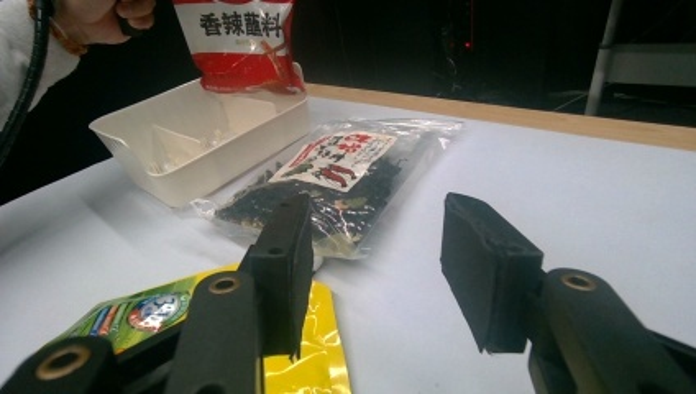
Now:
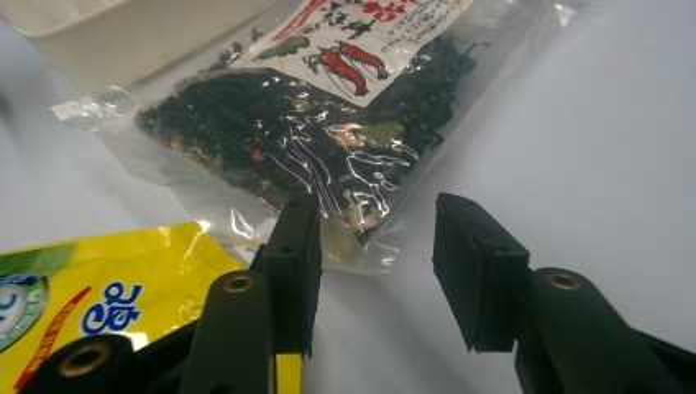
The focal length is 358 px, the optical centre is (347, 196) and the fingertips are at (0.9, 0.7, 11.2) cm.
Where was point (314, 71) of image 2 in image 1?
[318, 178]
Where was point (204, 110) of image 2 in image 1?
[261, 202]
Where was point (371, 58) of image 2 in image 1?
[347, 170]
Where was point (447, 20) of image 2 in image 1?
[383, 149]
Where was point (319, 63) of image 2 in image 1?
[320, 174]
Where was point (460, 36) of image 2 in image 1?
[391, 157]
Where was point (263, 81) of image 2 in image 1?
[292, 185]
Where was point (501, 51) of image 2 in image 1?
[414, 162]
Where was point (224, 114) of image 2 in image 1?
[273, 203]
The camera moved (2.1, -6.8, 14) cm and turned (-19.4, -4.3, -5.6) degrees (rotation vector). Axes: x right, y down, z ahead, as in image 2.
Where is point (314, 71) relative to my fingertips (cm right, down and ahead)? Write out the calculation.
In image 1: (318, 178)
Lens distortion: small
With the camera's turn undone = (318, 178) rotated by (19.4, 4.3, 5.6) degrees = (352, 48)
Parallax in x = 352 - 314 = 38 px
Pixels from centre = 352 - 347 = 5 px
Depth = (focal length * move right - pixels from centre * move ahead) / parallax = (358 * 2.1 - 5 * 14) / 38 = (751.8 - 70) / 38 = 681.8 / 38 = 17.9 cm
Right of the camera = (x - centre x) * depth / focal length = (314 - 347) * 17.9 / 358 = -1.6 cm
Down from the camera = (y - centre y) * depth / focal length = (71 - 196) * 17.9 / 358 = -6.2 cm
From the fingertips = (right, down, depth) - fingertips = (-1.6, -6.2, 17.9) - (0.9, 0.7, 11.2) = (-2.5, -6.9, 6.7) cm
Would the fingertips close on that exact spot? no
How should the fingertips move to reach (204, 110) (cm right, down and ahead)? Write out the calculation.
In image 1: (261, 202)
Lens distortion: small
With the camera's turn undone = (261, 202) rotated by (19.4, 4.3, 5.6) degrees = (291, 70)
Parallax in x = 291 - 204 = 87 px
Pixels from centre = 291 - 347 = -56 px
Depth = (focal length * move right - pixels from centre * move ahead) / parallax = (358 * 2.1 - (-56) * 14) / 87 = (751.8 - (-784)) / 87 = 1535.8 / 87 = 17.7 cm
Right of the camera = (x - centre x) * depth / focal length = (204 - 347) * 17.7 / 358 = -7.1 cm
Down from the camera = (y - centre y) * depth / focal length = (110 - 196) * 17.7 / 358 = -4.3 cm
From the fingertips = (right, down, depth) - fingertips = (-7.1, -4.3, 17.7) - (0.9, 0.7, 11.2) = (-8.0, -5.0, 6.5) cm
Would the fingertips close on that exact spot? no
